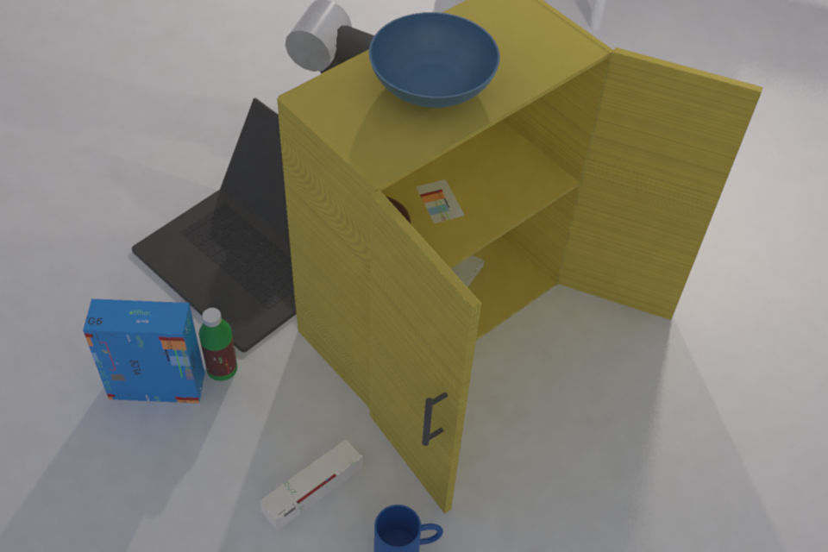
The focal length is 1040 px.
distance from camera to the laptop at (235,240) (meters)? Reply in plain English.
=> The depth is 2.03 metres.
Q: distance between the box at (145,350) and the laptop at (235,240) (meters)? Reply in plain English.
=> My estimate is 0.40 metres.
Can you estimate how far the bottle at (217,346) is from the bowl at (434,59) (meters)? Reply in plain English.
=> My estimate is 0.62 metres.
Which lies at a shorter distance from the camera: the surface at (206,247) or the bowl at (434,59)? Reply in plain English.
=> The bowl at (434,59) is nearer.
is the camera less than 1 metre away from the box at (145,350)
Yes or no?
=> no
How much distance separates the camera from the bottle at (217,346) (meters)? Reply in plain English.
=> Maybe 1.76 metres.
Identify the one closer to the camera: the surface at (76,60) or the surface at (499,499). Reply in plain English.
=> the surface at (499,499)
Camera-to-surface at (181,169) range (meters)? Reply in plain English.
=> Looks like 2.16 metres.
